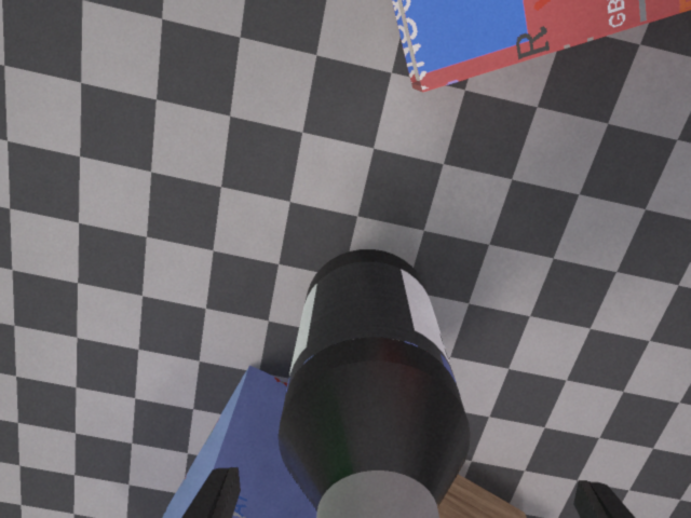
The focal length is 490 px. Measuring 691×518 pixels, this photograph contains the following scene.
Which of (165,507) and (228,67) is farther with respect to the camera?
(165,507)

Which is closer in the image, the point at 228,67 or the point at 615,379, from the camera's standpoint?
the point at 228,67

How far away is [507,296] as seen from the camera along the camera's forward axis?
22.4cm

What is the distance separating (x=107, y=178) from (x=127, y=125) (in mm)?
25

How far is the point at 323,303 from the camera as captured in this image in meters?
0.180

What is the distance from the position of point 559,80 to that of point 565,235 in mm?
65

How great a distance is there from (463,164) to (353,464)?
0.428ft

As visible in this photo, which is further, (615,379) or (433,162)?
(615,379)

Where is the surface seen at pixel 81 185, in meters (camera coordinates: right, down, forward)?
(-0.112, -0.031, 0.208)

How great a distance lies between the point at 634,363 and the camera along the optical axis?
0.774 ft

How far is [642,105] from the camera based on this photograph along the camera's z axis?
19.3 centimetres

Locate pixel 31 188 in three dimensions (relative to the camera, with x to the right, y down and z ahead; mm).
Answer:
(-134, -30, 209)

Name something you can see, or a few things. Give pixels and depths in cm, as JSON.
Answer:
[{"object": "bottle", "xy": [371, 394], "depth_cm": 12.9}]

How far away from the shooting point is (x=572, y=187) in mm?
205

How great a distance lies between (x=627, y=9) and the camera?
0.499ft

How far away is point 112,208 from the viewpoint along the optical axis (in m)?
0.212

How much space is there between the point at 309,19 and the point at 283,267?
0.101 meters

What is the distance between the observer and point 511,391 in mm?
243
